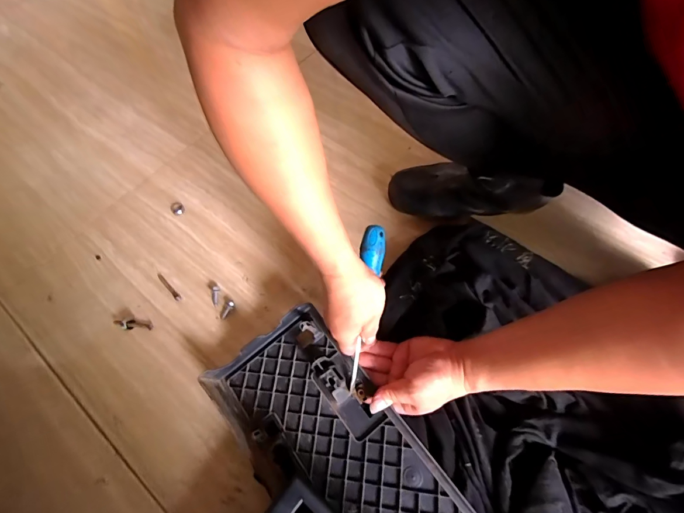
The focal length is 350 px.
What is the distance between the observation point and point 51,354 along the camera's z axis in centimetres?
49.3

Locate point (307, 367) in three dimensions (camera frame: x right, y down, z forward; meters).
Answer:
(-0.043, 0.138, 0.438)

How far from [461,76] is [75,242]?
60.5cm

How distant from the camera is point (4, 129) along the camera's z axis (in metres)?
0.68

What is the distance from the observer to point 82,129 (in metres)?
0.70

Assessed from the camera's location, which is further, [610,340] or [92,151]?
[92,151]

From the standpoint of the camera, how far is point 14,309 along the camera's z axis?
1.703 feet

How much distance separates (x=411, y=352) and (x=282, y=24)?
34.7cm

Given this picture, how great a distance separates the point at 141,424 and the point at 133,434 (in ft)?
0.04

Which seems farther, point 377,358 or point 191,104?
point 191,104

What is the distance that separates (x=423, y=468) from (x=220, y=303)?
0.34 meters

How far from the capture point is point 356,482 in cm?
38.4

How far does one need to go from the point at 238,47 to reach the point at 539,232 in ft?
1.68

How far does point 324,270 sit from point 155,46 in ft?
2.70

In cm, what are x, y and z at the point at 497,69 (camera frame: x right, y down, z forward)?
(11.0, -13.3, 25.0)

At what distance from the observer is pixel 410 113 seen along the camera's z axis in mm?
289

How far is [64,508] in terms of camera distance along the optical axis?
39.9cm

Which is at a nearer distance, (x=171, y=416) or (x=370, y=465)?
(x=370, y=465)

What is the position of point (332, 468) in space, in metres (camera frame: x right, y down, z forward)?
(-0.010, 0.237, 0.392)

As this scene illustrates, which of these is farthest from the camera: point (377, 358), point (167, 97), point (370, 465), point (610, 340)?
point (167, 97)

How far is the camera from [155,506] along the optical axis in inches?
15.75

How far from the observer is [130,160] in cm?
64.1

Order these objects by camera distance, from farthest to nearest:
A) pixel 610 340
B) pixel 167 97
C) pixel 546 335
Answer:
pixel 167 97 → pixel 546 335 → pixel 610 340
